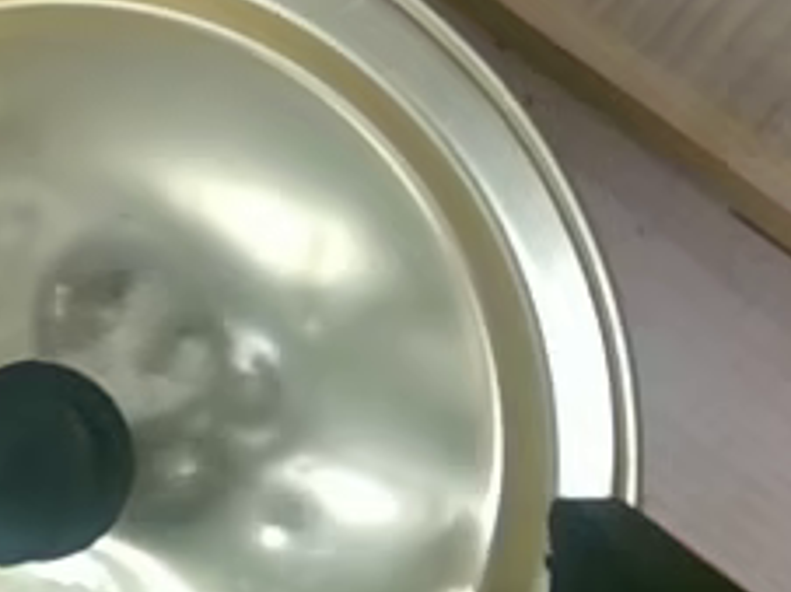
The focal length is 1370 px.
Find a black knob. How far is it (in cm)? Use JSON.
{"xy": [19, 460], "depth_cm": 17.0}
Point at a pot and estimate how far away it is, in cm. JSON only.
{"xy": [64, 239], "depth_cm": 19.8}
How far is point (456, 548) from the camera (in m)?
0.199
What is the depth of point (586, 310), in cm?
19.7
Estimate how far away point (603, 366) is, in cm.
19.6
